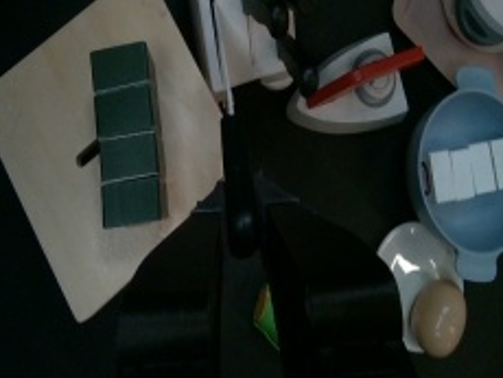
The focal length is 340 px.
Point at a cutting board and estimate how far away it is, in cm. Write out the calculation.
Pixel: (49, 101)
Endpoints: (17, 191), (210, 94)
Size in pixels = sqrt((210 - 17)^2 + (191 - 94)^2) = 216 px
Actual size: about 14.7 cm
Depth = focal length * actual size / size in pixels = 340 * 14.7 / 216 = 23.1 cm
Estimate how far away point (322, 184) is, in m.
0.359
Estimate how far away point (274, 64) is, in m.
0.261
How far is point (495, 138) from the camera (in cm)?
34.2
